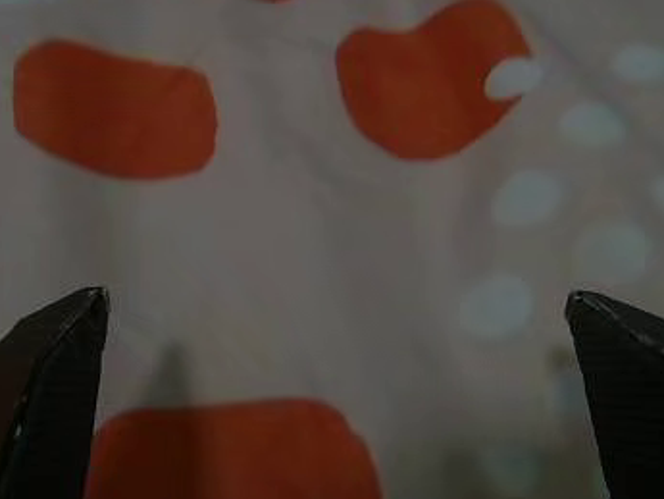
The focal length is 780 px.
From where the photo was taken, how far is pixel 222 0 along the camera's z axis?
0.644ft

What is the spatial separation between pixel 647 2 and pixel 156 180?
14.3cm

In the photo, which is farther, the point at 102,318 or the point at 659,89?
the point at 659,89

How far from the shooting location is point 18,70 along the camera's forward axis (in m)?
0.168

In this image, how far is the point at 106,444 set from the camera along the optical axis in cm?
12.6

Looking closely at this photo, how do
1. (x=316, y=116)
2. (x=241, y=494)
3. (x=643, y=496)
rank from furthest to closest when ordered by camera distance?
(x=316, y=116), (x=241, y=494), (x=643, y=496)

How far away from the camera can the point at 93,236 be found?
146 millimetres

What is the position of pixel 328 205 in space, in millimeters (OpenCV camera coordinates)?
(-1, -9, 160)

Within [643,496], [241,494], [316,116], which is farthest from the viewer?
[316,116]

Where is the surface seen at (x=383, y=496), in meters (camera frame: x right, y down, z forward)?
(0.008, 0.039, 0.128)

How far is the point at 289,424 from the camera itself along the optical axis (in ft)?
0.435

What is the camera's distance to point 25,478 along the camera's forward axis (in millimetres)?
74

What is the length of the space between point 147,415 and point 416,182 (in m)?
0.074

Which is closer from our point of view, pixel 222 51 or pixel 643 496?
pixel 643 496

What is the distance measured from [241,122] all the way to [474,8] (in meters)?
0.076

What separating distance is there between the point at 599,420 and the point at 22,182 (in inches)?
4.38

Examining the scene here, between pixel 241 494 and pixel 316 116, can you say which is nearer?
pixel 241 494

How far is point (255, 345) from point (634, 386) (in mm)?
67

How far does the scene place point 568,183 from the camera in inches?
6.58

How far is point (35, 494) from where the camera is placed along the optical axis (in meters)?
0.077

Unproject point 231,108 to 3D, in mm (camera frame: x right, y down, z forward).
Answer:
(-22, -31, 172)

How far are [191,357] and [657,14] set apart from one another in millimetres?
154

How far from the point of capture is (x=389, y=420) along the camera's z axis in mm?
136
